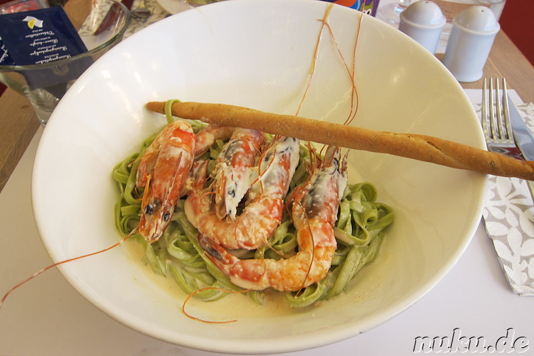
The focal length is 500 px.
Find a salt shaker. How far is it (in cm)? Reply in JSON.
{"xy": [470, 43], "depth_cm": 41.3}
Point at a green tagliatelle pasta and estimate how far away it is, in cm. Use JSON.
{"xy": [282, 241], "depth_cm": 30.9}
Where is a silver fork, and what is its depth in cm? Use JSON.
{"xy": [497, 120], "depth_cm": 35.9}
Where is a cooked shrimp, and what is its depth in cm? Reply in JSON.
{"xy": [309, 235], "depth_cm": 28.4}
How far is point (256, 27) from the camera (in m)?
0.37
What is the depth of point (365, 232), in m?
0.30
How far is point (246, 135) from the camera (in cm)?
33.3
